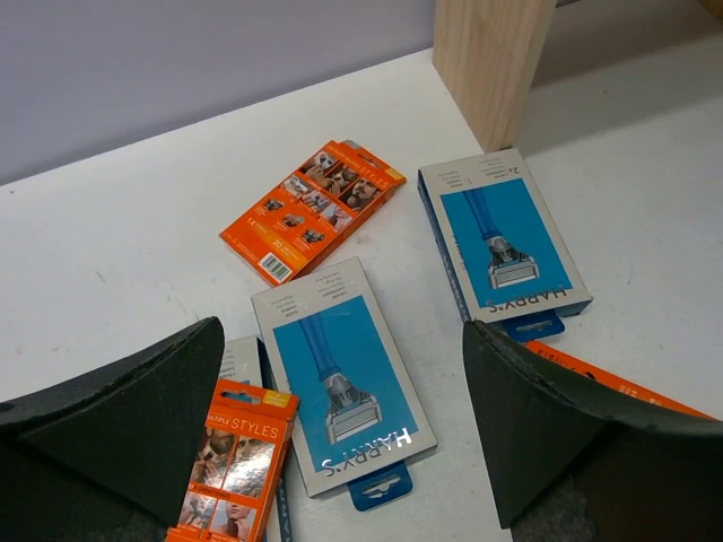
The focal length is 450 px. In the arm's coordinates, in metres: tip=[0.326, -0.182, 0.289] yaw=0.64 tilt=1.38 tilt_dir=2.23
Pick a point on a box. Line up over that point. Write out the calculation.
Box: at (332, 352)
Where the gripper would land: (375, 437)
Offset right in the picture ≈ -0.038 m
Offset up in the picture ≈ 0.072 m
Picture right, in the arm's axes = (cos(yaw), sin(yaw)) = (cos(0.64), sin(0.64)) = (0.802, 0.597)
Picture up, in the arm's axes = (-sin(yaw), cos(yaw)) = (-0.597, 0.802)
Move = offset right · picture right + offset up · picture up = -0.038 · (0.802, 0.597) + 0.072 · (-0.597, 0.802) = (-0.073, 0.035) m
Goal = tip + move = (0.326, -0.182) + (-0.073, 0.035) = (0.253, -0.147) m
Length of the move = √((-0.073)² + 0.035²) = 0.081 m
Lined up already (within 0.02 m)? 0.081 ≥ 0.02, so no
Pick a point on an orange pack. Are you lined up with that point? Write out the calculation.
Orange pack: at (295, 226)
Where the gripper would land: (375, 437)
Offset right in the picture ≈ -0.084 m
Offset up in the picture ≈ 0.212 m
Picture right, in the arm's axes = (cos(yaw), sin(yaw)) = (cos(0.64), sin(0.64)) = (0.802, 0.597)
Picture up, in the arm's axes = (-sin(yaw), cos(yaw)) = (-0.597, 0.802)
Move = offset right · picture right + offset up · picture up = -0.084 · (0.802, 0.597) + 0.212 · (-0.597, 0.802) = (-0.194, 0.120) m
Goal = tip + move = (0.326, -0.182) + (-0.194, 0.120) = (0.132, -0.062) m
Length of the move = √((-0.194)² + 0.120²) = 0.228 m
Lined up (within 0.02 m)? 0.228 ≥ 0.02, so no
